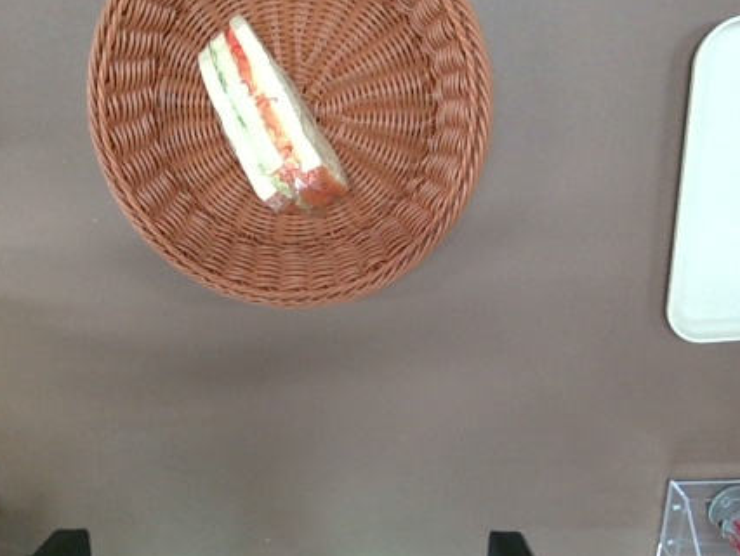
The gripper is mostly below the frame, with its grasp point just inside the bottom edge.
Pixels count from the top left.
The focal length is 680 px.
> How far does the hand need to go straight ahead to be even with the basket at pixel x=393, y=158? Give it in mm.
399 millimetres
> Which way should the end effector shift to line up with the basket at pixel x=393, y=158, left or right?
right
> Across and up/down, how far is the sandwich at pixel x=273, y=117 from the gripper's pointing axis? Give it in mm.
left by 33 millimetres; up by 141 millimetres
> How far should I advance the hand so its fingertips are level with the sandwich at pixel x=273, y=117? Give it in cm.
30.8 centimetres
